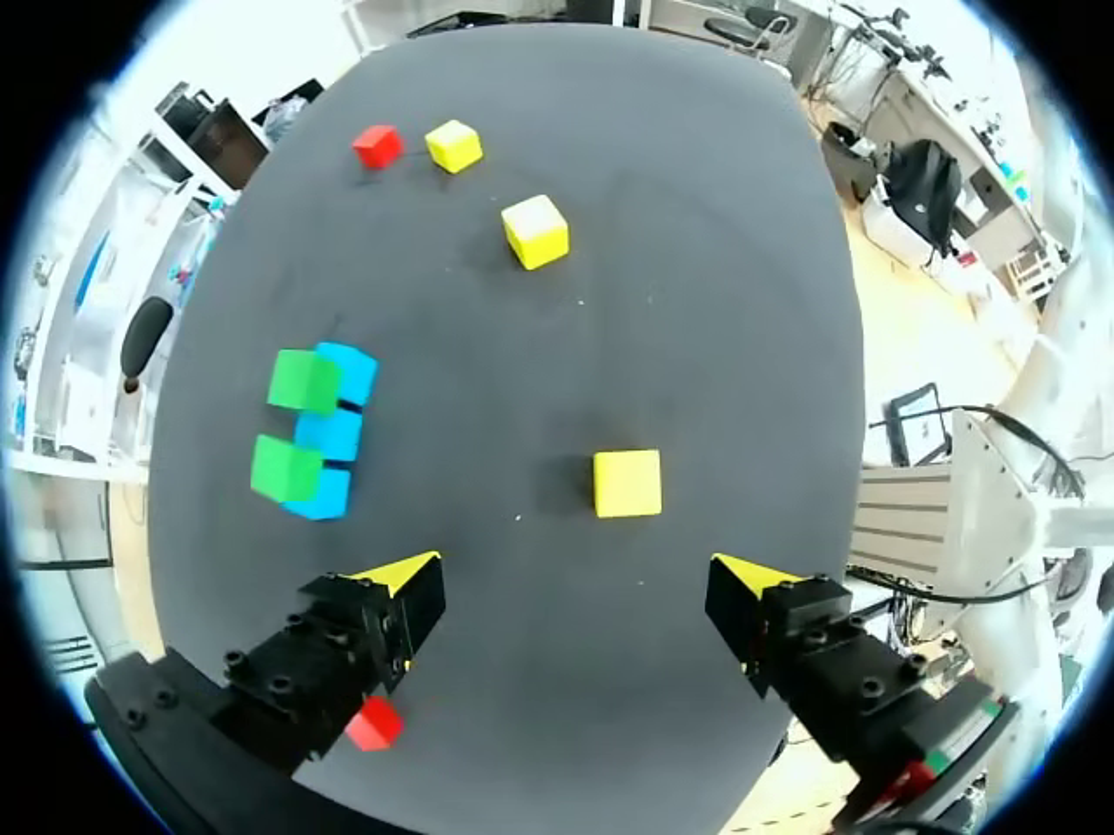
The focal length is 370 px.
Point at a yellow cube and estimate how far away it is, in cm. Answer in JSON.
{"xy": [625, 484], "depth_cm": 16.6}
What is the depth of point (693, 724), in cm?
17.3
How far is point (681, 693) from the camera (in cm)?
17.7
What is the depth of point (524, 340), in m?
0.209
